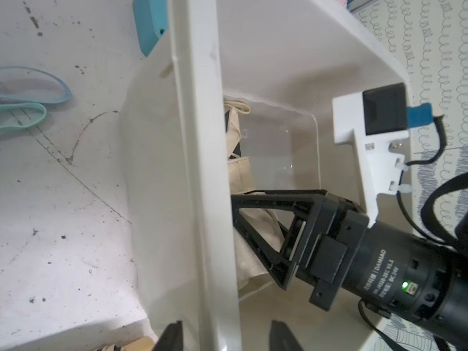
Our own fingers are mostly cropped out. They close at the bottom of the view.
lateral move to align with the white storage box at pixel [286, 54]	4.3 centimeters right.
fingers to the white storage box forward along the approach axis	13.3 centimeters.
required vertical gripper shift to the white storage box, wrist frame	10.1 centimeters up.
